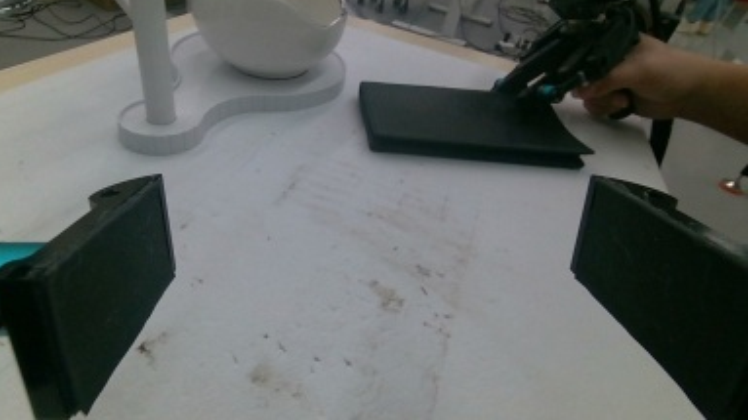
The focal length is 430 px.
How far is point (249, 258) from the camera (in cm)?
22.7
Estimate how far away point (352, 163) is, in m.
0.32
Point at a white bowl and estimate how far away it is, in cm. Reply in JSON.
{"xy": [266, 4], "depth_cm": 31.5}
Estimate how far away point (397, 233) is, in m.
0.26
